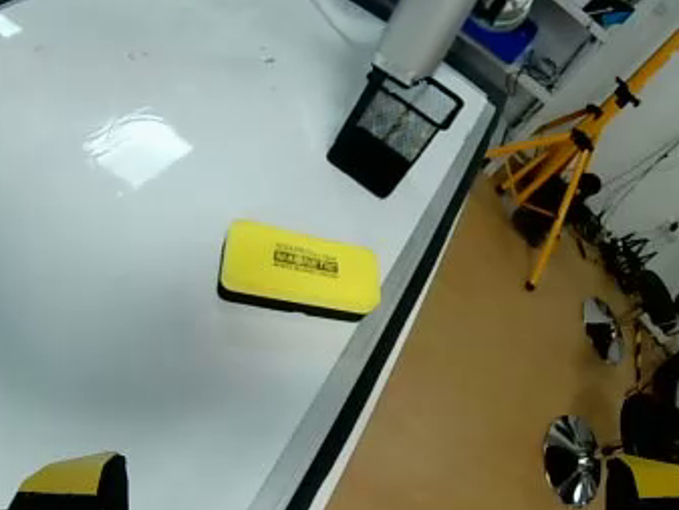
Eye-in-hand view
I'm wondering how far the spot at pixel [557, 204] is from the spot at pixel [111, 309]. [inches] 77.0 in
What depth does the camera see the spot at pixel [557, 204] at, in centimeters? 179.2 cm
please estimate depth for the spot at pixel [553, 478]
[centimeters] 122.9 cm
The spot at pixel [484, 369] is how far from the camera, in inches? 54.7 in
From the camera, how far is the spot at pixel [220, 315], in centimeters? 26.7 cm
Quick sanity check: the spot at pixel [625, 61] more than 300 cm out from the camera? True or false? false
